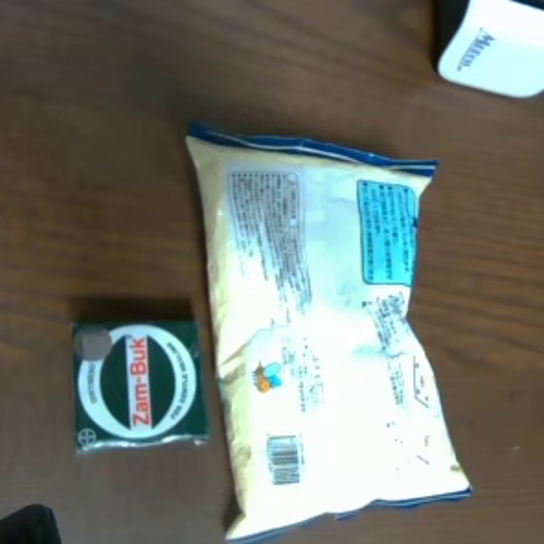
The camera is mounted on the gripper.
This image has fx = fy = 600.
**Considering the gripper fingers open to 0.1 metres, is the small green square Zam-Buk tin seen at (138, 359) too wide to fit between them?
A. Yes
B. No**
B. No

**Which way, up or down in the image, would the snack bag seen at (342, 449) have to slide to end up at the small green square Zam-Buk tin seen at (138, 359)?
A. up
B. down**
A. up

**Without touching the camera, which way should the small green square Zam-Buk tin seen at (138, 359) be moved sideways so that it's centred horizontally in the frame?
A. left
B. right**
B. right

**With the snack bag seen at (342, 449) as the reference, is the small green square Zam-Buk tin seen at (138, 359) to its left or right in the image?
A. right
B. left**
B. left

